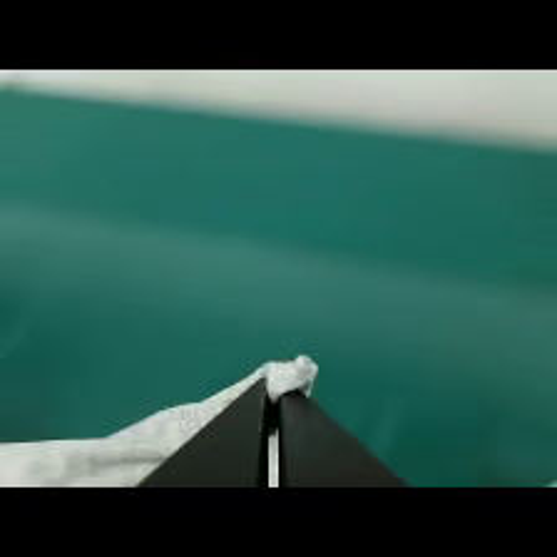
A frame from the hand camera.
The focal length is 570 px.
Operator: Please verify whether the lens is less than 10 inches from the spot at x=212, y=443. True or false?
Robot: True
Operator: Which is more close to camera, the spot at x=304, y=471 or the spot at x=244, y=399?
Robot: That would be the spot at x=304, y=471.
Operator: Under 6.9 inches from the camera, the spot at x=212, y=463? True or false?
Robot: True
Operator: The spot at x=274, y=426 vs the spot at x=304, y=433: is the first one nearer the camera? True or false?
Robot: False
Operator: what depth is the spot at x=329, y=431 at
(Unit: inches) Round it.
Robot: About 5 inches.
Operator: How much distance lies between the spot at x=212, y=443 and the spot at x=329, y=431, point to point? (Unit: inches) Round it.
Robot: It's about 1 inch.
